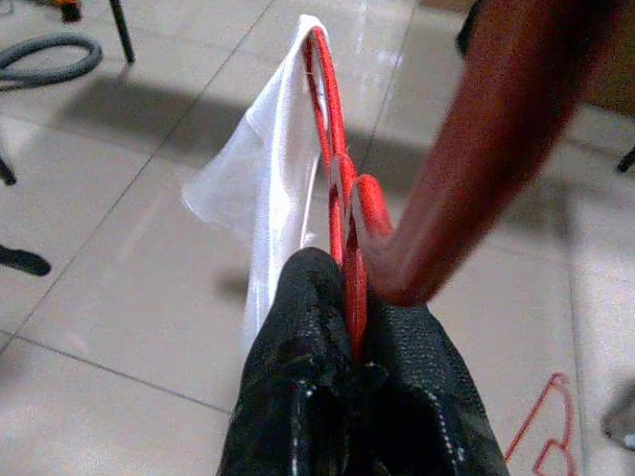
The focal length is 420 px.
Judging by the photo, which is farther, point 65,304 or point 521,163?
point 65,304

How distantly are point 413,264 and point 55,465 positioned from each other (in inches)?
34.25

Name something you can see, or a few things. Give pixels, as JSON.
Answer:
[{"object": "red hanger", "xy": [337, 188]}]

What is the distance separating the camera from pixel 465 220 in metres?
0.076

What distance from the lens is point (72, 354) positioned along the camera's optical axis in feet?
2.649

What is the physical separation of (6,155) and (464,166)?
129.4 cm

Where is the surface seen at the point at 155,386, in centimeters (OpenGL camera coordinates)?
(-30.9, -28.3, -79.3)

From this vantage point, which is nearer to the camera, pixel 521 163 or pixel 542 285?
pixel 521 163

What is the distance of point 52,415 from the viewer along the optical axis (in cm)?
74.8

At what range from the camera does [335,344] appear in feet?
0.213

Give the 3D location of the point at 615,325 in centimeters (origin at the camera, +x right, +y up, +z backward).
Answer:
(66.2, -19.4, -94.7)

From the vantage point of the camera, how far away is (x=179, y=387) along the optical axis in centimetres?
79.6

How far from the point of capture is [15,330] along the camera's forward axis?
0.822 m

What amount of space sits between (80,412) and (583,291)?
1086 millimetres

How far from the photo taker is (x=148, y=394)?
78.4 cm

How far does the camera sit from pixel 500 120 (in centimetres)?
7.1

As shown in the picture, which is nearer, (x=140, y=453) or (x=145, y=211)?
(x=140, y=453)

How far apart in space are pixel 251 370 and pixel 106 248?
3.236 ft
